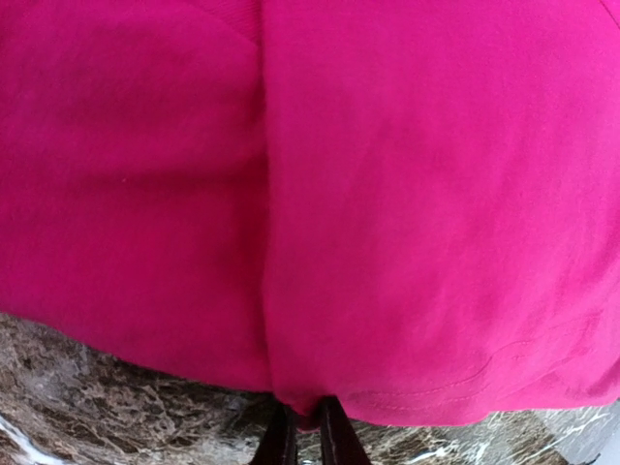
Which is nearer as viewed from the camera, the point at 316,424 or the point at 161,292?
the point at 161,292

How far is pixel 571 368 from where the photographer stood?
0.126 meters

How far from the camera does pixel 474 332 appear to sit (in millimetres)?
88

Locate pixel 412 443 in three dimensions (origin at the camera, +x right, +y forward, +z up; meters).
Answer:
(0.048, 0.118, -0.090)

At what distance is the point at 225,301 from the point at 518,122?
0.278 feet

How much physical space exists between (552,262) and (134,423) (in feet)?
0.483

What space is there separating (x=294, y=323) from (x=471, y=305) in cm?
5.3

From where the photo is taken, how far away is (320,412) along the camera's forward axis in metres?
0.084

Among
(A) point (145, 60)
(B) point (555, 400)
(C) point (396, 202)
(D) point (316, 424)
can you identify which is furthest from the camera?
(B) point (555, 400)

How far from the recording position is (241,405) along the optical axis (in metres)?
0.089

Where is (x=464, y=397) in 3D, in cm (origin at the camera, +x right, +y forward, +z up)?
(5.6, 9.5, -5.6)

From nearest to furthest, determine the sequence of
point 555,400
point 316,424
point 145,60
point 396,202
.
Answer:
point 145,60 < point 396,202 < point 316,424 < point 555,400

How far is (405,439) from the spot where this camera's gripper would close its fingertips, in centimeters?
5.7

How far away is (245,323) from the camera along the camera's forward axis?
0.226 ft

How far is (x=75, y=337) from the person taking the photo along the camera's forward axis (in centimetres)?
5.9

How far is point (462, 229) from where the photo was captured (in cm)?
7.6

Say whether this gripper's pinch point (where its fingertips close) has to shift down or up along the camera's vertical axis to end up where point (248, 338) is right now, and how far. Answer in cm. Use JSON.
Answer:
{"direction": "up", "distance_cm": 3.1}

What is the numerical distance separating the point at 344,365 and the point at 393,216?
38mm

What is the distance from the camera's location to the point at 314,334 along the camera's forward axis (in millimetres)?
72

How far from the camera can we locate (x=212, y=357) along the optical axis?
0.068 m

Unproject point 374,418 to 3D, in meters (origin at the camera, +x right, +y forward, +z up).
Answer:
(0.023, 0.092, -0.058)

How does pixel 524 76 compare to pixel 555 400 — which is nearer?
pixel 524 76

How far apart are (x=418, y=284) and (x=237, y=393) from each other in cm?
5.9

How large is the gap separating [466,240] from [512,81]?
0.044m

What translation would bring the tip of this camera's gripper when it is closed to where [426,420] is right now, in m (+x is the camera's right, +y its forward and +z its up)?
(0.040, 0.002, -0.009)

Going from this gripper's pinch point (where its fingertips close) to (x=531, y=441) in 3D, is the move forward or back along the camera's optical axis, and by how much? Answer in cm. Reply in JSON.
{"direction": "forward", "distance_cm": 7.8}

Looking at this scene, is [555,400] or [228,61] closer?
[228,61]
